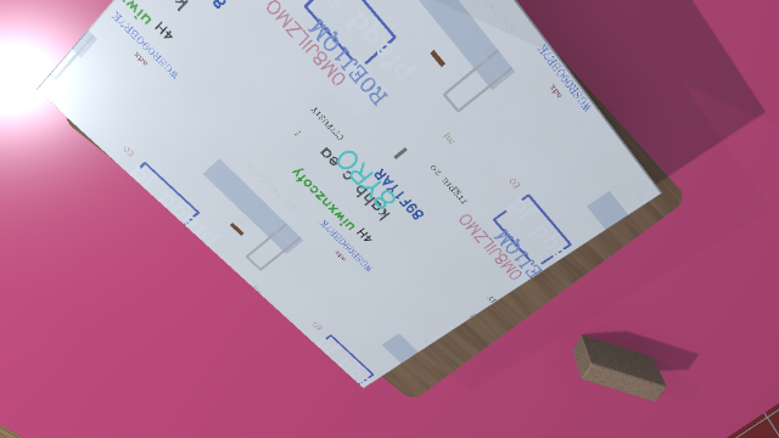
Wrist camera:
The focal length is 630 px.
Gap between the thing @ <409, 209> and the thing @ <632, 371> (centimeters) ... 10cm
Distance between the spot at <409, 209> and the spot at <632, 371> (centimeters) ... 20cm
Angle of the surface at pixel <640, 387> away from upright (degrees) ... 89 degrees
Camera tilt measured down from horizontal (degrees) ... 64 degrees
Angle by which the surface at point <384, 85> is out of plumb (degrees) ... 90 degrees
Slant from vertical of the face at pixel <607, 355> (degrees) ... 0 degrees
